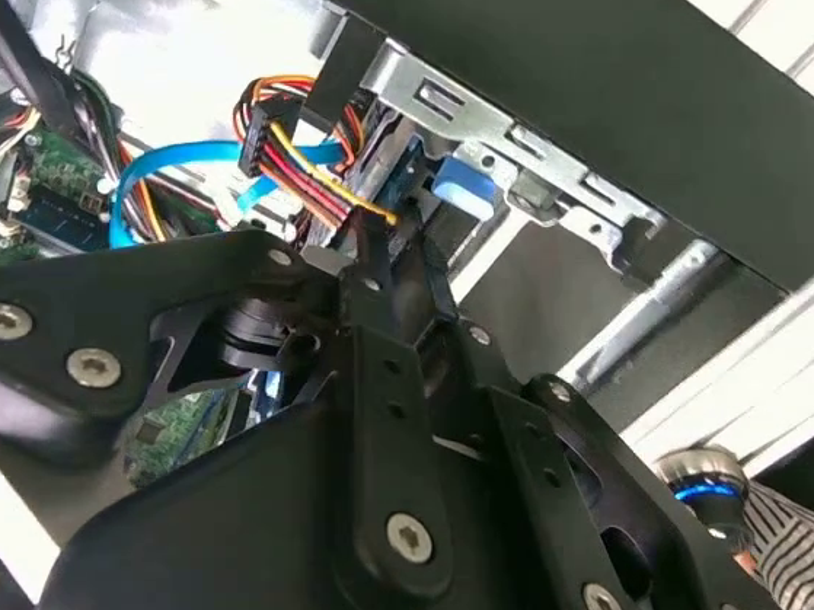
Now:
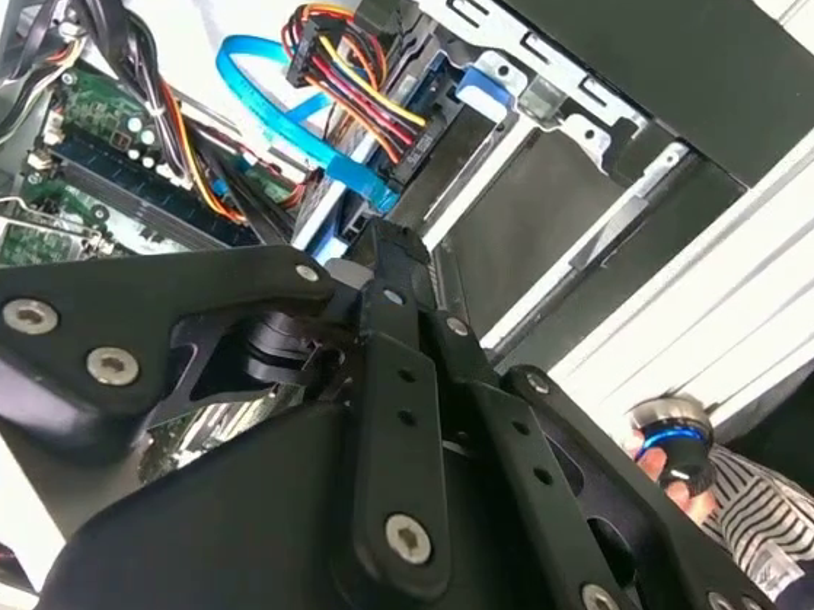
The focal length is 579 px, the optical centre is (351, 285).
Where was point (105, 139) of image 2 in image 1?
[75, 200]
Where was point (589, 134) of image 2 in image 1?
[595, 229]
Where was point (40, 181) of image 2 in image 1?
[11, 245]
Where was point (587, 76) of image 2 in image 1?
[588, 171]
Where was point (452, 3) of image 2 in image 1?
[418, 93]
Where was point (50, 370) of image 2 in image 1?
on the gripper
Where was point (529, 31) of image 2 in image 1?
[514, 122]
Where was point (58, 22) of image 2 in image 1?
[11, 90]
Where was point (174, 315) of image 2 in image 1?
on the gripper
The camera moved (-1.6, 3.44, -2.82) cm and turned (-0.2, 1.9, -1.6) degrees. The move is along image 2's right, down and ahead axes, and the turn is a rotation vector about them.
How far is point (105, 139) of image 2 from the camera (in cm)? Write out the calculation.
Match in image 1: (75, 200)
Lens distortion: small
Without the rotation = (75, 200) rotated by (0.2, -1.9, 1.6) degrees = (53, 188)
Shift in x = 53 − 105 = -52 px
Pixels from centre = 53 − 351 = -298 px
Depth = (focal length × move right − pixels from centre × move ahead) ÷ shift = (579 × (-1.6) − (-298) × (-2.82)) ÷ (-52) = (-926.4 − 840.36) ÷ (-52) = -1766.76 ÷ (-52) = 34.0 cm
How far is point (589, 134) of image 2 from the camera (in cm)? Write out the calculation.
Match in image 1: (595, 229)
Lens distortion: small
Without the rotation = (595, 229) rotated by (0.2, -1.9, 1.6) degrees = (574, 234)
Shift in y = 234 − 134 = 100 px
Pixels from centre = 234 − 285 = -51 px
Depth = (focal length × move down − pixels from centre × move ahead) ÷ shift = (579 × 3.44 − (-51) × (-2.82)) ÷ 100 = (1991.76 − 143.82) ÷ 100 = 1847.94 ÷ 100 = 18.5 cm
